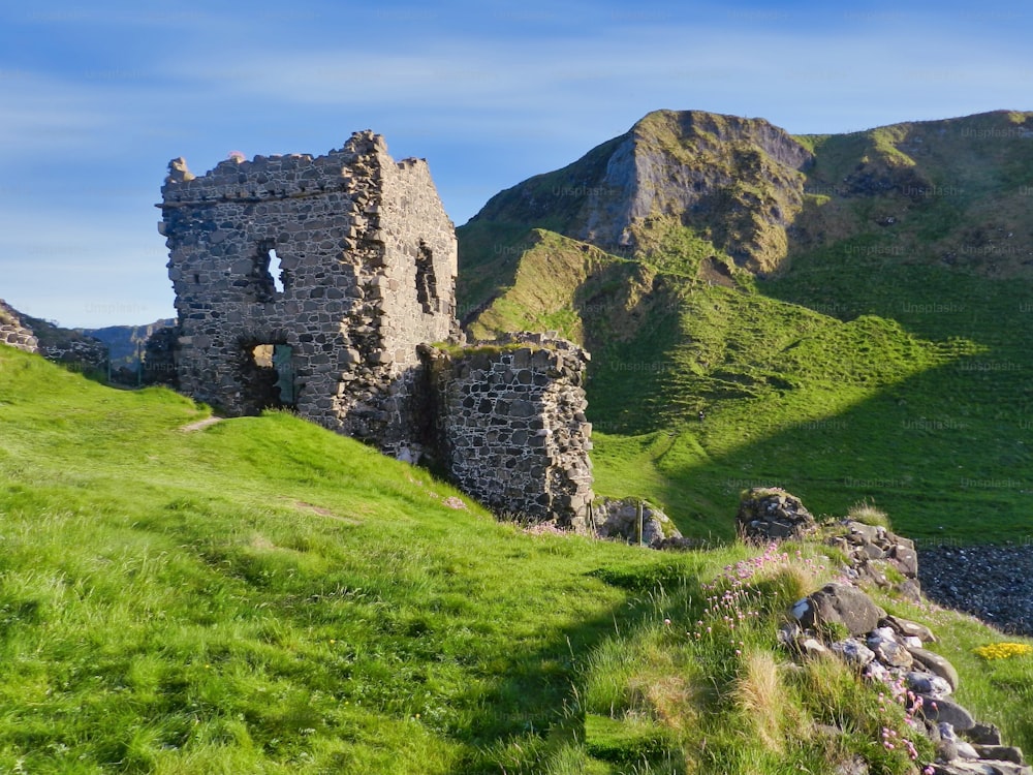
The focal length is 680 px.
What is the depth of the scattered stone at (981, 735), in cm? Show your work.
Opposite edges: (965, 734), (1000, 736)
Actual span ≈ 27.5 cm
Span in the image = √((1000 - 965)² + (736 - 734)²) = 35 px
Distance = focal length × actual span / span in the image = 680 × 27.5 / 35 = 534.3 cm
